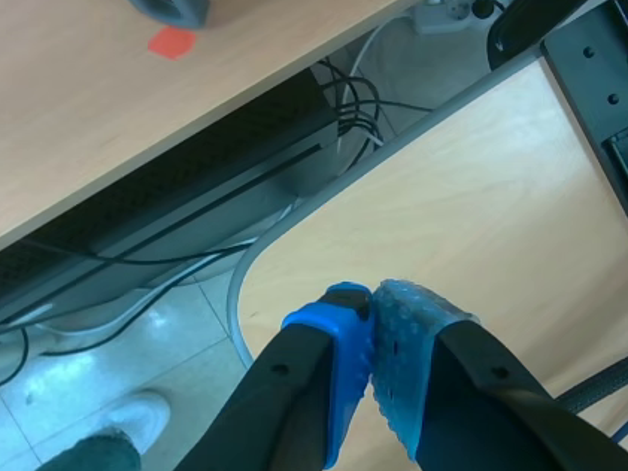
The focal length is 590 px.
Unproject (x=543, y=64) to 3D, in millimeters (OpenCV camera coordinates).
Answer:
(133, -98, 346)

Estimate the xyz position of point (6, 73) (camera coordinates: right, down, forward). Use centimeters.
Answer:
(-19.0, -10.0, 37.3)

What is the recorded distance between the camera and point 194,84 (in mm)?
367

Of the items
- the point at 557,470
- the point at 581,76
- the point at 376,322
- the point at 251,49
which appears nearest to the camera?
the point at 557,470

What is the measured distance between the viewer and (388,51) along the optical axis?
1.060m

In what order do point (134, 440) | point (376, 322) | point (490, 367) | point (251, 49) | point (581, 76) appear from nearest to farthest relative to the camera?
1. point (490, 367)
2. point (376, 322)
3. point (581, 76)
4. point (251, 49)
5. point (134, 440)

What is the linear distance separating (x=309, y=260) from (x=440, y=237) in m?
0.078

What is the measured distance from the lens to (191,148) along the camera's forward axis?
51.6 centimetres

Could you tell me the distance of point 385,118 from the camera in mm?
1032

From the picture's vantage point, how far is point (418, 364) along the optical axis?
0.364ft

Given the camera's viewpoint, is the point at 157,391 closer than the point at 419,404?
No

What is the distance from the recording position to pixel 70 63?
14.60 inches

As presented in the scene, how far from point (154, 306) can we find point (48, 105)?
720mm

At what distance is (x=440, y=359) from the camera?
10.3 centimetres

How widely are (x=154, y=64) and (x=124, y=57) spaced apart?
19mm

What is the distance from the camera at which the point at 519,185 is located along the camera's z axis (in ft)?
1.133

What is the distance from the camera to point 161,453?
1044 millimetres

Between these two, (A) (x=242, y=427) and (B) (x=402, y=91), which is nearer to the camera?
(A) (x=242, y=427)

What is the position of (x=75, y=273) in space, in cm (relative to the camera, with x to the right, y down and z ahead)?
(-23.0, 3.7, 56.6)

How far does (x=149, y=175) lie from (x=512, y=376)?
1.528 feet

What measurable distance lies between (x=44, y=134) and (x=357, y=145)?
59.5 centimetres

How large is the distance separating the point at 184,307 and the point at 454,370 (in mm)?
993
